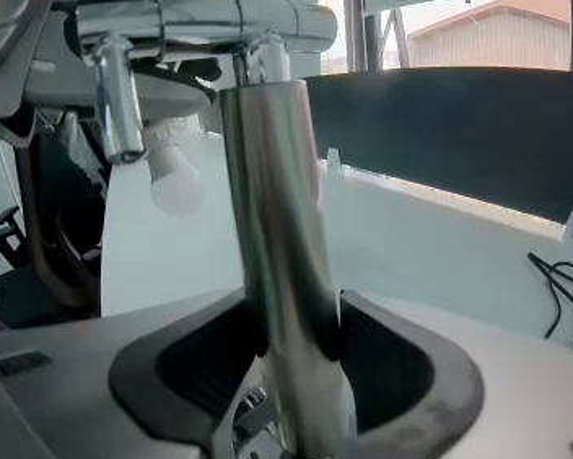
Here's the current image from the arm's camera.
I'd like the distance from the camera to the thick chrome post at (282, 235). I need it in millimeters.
Relative to the camera, the thick chrome post at (282, 235) sits at a depth of 74 mm.

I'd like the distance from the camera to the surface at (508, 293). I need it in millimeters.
Relative to the camera, the surface at (508, 293) sits at a depth of 231 mm.

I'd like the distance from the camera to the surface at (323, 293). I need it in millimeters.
Relative to the camera, the surface at (323, 293) sits at a depth of 86 mm.

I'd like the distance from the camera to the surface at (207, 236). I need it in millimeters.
Relative to the camera, the surface at (207, 236) sits at a depth of 431 mm.

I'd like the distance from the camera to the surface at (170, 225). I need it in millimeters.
Relative to the camera, the surface at (170, 225) sits at a depth of 479 mm.

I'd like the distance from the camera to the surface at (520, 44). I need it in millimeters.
Relative to the camera, the surface at (520, 44) sits at a depth of 431 mm.

